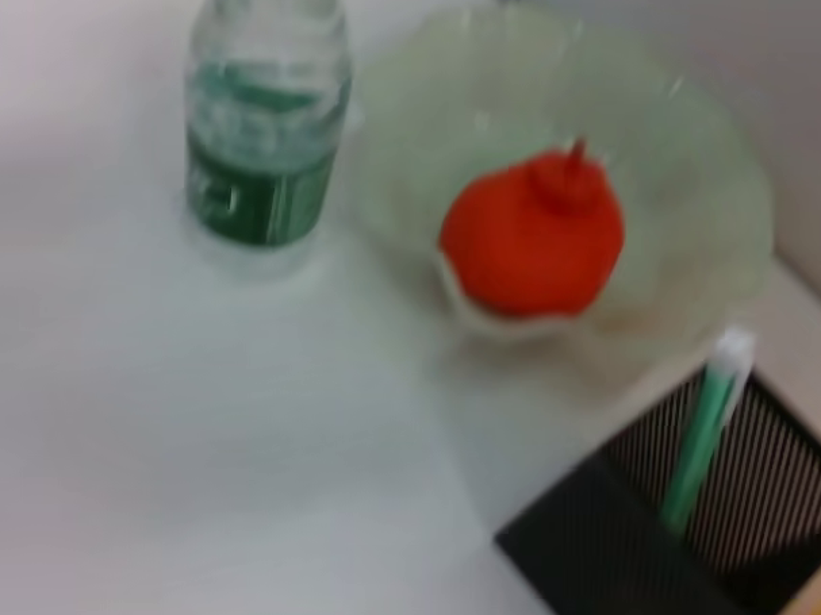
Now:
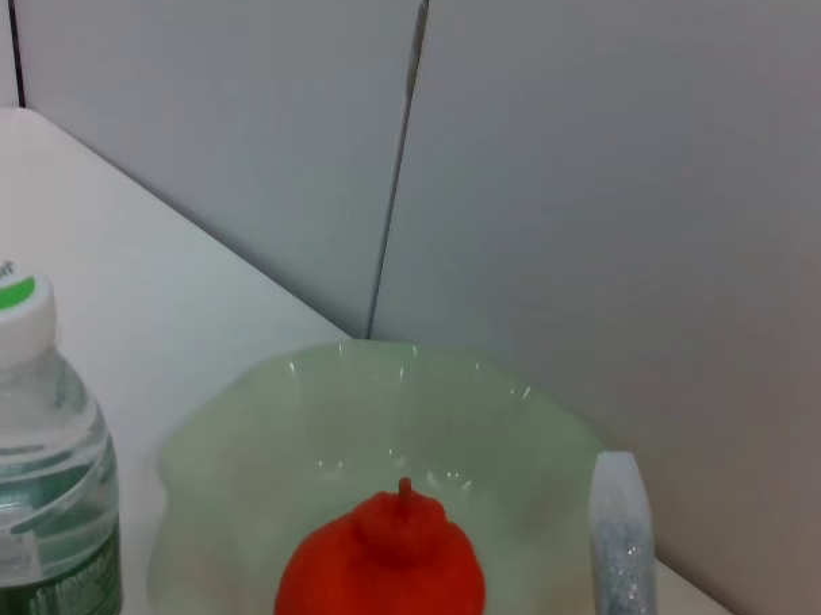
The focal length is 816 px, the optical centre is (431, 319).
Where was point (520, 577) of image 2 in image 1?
[641, 244]
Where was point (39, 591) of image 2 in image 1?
[284, 182]
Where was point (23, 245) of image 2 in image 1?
out of view
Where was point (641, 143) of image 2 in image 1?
out of view
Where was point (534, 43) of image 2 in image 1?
out of view
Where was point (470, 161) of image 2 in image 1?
out of view
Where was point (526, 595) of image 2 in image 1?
[645, 259]
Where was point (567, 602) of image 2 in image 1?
[683, 269]
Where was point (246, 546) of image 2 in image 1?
[414, 178]
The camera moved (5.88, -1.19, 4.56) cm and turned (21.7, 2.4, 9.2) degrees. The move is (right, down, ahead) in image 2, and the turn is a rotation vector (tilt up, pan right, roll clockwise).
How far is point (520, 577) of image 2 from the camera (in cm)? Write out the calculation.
Match in image 1: (641, 244)
Lens distortion: small
Without the rotation = (641, 244) rotated by (-21.7, -2.4, -9.2) degrees = (621, 526)
Disparity in x = 621 - 520 = 101 px
Pixels from centre = 621 - 431 = 190 px
Depth = (focal length × move right - pixels from centre × move ahead) / disparity = (816 × 5.88 - 190 × 4.56) / 101 = (4798.08 - 866.4) / 101 = 3931.68 / 101 = 38.9 cm
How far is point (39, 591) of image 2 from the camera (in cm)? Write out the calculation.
Match in image 1: (284, 182)
Lens distortion: small
Without the rotation = (284, 182) rotated by (-21.7, -2.4, -9.2) degrees = (251, 523)
Disparity in x = 251 - 39 = 212 px
Pixels from centre = 251 - 431 = -180 px
Depth = (focal length × move right - pixels from centre × move ahead) / disparity = (816 × 5.88 - (-180) × 4.56) / 212 = (4798.08 - (-820.8)) / 212 = 5618.88 / 212 = 26.5 cm
